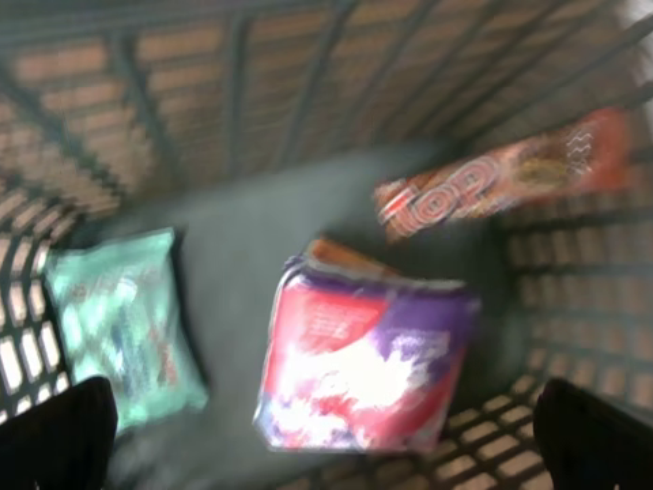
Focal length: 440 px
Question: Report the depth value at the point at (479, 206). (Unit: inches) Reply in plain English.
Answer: Seen from the camera, the point at (479, 206) lies at a depth of 12.5 inches.

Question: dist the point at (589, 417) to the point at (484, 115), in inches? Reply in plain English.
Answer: Going straight from the point at (589, 417) to the point at (484, 115) covers 11.2 inches.

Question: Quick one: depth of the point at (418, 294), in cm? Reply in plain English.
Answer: In camera coordinates, the point at (418, 294) has a depth of 28.4 centimetres.

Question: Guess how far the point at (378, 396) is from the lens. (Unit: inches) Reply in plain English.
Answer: The range from the camera to the point at (378, 396) is 11.6 inches.

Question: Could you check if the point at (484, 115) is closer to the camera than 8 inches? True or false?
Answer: false

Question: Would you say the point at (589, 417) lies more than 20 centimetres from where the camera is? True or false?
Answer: false

